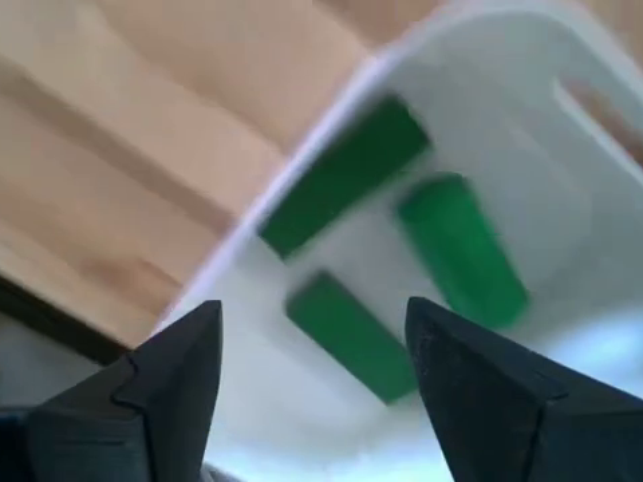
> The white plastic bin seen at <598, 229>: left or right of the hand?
right
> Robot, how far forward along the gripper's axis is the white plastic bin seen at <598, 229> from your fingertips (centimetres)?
approximately 7.4 centimetres
